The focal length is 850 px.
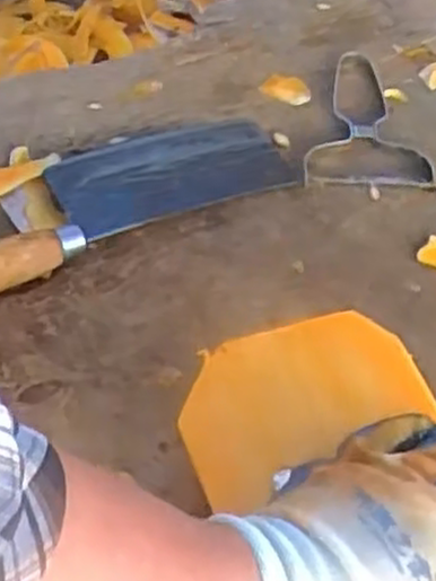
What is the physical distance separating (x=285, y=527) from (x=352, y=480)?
3.8 centimetres

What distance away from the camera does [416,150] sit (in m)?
0.645

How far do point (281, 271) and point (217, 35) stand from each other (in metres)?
0.252

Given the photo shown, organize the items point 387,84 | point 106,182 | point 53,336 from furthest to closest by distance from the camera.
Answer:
point 387,84 > point 106,182 > point 53,336

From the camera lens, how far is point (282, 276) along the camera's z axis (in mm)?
577

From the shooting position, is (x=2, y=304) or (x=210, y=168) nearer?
(x=2, y=304)

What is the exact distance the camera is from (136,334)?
0.541 m

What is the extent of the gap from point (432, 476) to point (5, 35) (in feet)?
2.399

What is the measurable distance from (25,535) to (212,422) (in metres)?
0.183

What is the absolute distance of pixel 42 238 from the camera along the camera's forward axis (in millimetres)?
539

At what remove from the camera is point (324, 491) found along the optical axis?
385 millimetres

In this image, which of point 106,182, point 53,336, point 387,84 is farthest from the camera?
point 387,84

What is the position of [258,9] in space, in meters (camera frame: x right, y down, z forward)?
(0.036, -0.248, 0.738)

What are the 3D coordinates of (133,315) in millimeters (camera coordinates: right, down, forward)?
(-54, 15, 550)

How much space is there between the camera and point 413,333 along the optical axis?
549mm

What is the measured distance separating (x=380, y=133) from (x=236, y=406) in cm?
28.8

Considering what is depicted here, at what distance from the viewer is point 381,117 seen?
2.168ft

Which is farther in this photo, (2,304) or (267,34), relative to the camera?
(267,34)

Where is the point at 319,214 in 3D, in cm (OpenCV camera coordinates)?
(7.1, -5.4, 61.2)

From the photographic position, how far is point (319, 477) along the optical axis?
0.392m

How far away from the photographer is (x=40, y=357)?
0.523 metres

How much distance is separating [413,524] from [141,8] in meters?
0.760
